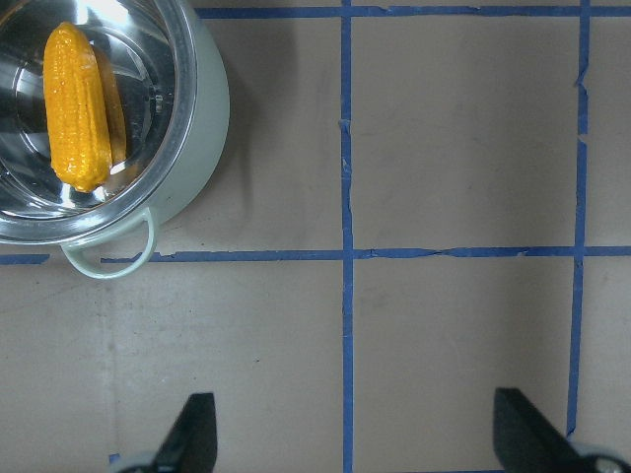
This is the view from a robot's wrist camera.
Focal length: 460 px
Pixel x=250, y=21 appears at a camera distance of 44 cm.
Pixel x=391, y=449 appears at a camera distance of 48 cm.
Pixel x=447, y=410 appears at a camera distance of 48 cm.
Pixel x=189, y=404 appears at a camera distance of 14 cm.
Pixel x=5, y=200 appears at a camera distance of 39 cm.
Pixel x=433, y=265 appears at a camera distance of 46 cm.
